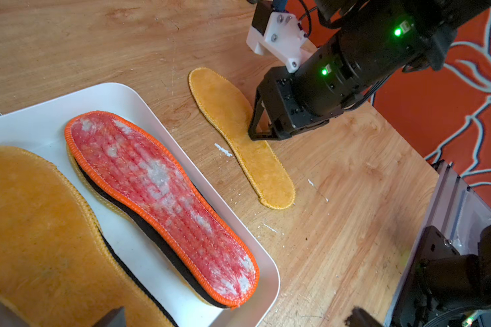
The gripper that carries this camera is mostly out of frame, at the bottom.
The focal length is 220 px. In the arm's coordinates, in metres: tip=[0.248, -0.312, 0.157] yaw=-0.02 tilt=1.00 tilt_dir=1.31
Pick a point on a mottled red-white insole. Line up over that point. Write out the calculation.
Mottled red-white insole: pixel (159, 206)
Going straight down, the gripper lands at: (184, 317)
Error right in the picture ≈ -0.037 m
Error up in the picture ≈ 0.087 m
Picture right, in the arm's axes = (cos(yaw), sin(yaw)) = (cos(-0.02), sin(-0.02)) = (1.000, -0.020)
Picture up, in the arm's axes = (-sin(yaw), cos(yaw)) = (0.020, 1.000)
Move = error right × picture right + error up × picture up = -0.037 × (1.000, -0.020) + 0.087 × (0.020, 1.000) = (-0.035, 0.088) m
New position = tip + move = (0.248, -0.312) + (-0.035, 0.088) = (0.213, -0.224) m
Length of the move = √((-0.035)² + 0.088²) = 0.095 m
Lined up before the move (within 0.02 m)? 0.095 ≥ 0.02, so no
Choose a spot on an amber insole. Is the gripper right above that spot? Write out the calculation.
Amber insole: pixel (26, 234)
Going straight down, the gripper lands at: (184, 317)
Error right in the picture ≈ -0.127 m
Error up in the picture ≈ 0.050 m
Picture right, in the arm's axes = (cos(yaw), sin(yaw)) = (cos(-0.02), sin(-0.02)) = (1.000, -0.020)
Picture up, in the arm's axes = (-sin(yaw), cos(yaw)) = (0.020, 1.000)
Move = error right × picture right + error up × picture up = -0.127 × (1.000, -0.020) + 0.050 × (0.020, 1.000) = (-0.126, 0.053) m
New position = tip + move = (0.248, -0.312) + (-0.126, 0.053) = (0.122, -0.259) m
Length of the move = √((-0.126)² + 0.053²) = 0.137 m
Lined up (within 0.02 m)? 0.137 ≥ 0.02, so no
